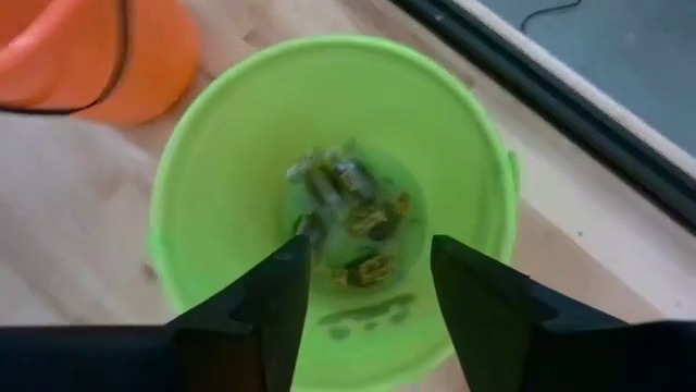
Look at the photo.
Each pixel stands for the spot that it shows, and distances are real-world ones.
Prompt: How far off is the point at (x=52, y=313) from the point at (x=495, y=343)? Use a full sentence.
Response: The point at (x=52, y=313) lies at a distance from the point at (x=495, y=343) of about 32.7cm.

Prompt: Of the point at (x=312, y=292) and the point at (x=495, y=343), which sits deeper in the scene? Use a full sentence.
Response: Between the point at (x=312, y=292) and the point at (x=495, y=343), the object deeper in the scene is the point at (x=312, y=292).

Prompt: distance the point at (x=312, y=292) and the point at (x=272, y=110)
Use a full sentence.
Response: Measured in 3D, the distance from the point at (x=312, y=292) to the point at (x=272, y=110) is 12.6cm.

Prompt: What depth does the camera see the point at (x=52, y=313) at? Use a full sentence.
Response: From the viewpoint of this photo, the point at (x=52, y=313) is 26.8cm away.

Prompt: The point at (x=22, y=164) is how far from the point at (x=147, y=28)? Use a full sentence.
Response: As the crow flies, the point at (x=147, y=28) to the point at (x=22, y=164) is 19.1cm.

Prompt: Does the point at (x=272, y=110) sit beyond the 40cm mark from the camera? Write 1 for yes and 0 for no.
Response: 0

Prompt: What distance separates the point at (x=22, y=164) from the camera? Use a full sentence.
Response: From where the picture was taken, the point at (x=22, y=164) is about 28.8cm away.

Prompt: Depth estimate for the point at (x=147, y=28), please. Use a full sentence.
Response: The point at (x=147, y=28) sits 19.9cm from the camera.

